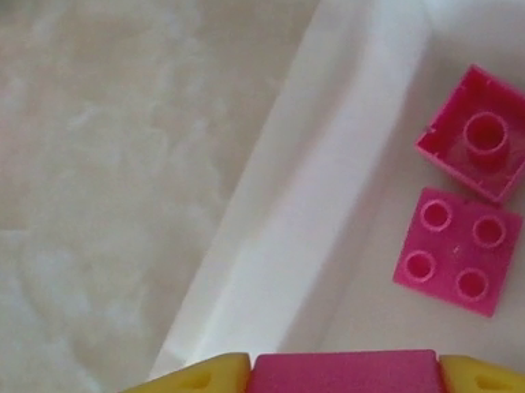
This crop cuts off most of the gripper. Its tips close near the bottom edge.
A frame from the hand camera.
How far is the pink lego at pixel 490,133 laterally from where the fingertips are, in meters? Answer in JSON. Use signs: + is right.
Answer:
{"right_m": 0.047}
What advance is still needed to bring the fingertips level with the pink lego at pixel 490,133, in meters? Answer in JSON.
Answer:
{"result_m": 0.088}
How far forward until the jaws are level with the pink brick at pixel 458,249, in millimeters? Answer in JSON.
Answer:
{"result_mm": 68}
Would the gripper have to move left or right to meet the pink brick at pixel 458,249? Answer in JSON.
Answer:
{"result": "right"}
